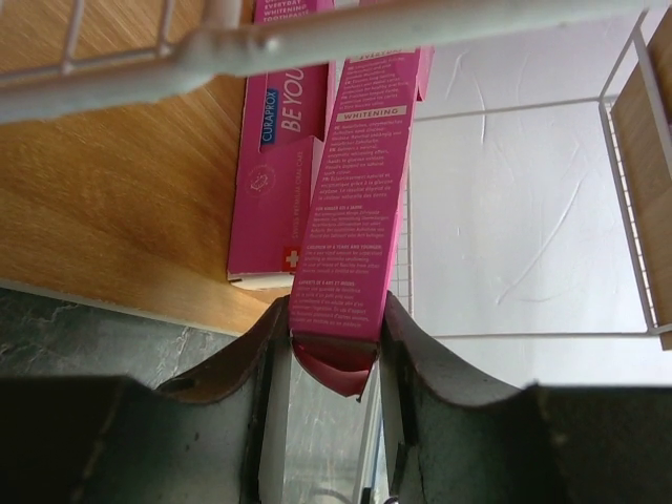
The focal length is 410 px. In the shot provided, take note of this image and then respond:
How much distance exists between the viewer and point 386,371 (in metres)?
0.11

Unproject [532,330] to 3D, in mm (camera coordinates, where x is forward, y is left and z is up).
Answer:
(598, -278, -112)

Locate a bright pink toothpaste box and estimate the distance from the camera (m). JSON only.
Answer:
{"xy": [352, 179], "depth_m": 0.140}

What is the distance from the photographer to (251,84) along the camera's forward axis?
0.20 m

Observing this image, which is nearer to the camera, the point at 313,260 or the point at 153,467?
the point at 153,467

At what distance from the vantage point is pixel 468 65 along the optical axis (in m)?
0.42

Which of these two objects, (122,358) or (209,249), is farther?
(209,249)

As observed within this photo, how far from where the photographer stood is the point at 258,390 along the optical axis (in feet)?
0.25

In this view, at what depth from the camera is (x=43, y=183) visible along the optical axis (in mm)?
93

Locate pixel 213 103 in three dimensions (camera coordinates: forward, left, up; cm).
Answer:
(17.0, 5.3, 6.2)

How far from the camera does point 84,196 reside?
104mm

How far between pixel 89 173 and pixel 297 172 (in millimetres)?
86

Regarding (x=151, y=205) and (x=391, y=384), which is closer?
(x=391, y=384)

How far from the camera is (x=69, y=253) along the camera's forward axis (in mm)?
99

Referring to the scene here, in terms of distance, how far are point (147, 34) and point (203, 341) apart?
118 millimetres

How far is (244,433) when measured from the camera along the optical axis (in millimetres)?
64

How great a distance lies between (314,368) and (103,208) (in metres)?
0.08

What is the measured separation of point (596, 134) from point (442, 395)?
49.0 cm
